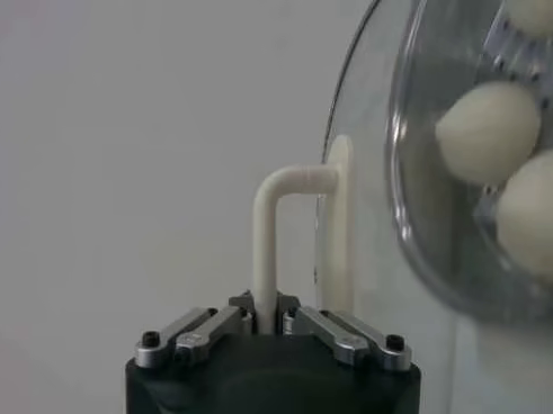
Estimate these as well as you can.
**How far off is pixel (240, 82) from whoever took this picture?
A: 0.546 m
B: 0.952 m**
A: 0.546 m

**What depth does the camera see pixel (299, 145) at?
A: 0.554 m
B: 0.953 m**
A: 0.554 m

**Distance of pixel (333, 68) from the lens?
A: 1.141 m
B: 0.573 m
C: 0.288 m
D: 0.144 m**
B: 0.573 m

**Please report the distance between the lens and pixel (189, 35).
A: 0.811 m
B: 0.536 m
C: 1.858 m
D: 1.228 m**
B: 0.536 m

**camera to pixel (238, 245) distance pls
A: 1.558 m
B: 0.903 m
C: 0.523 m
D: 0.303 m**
C: 0.523 m

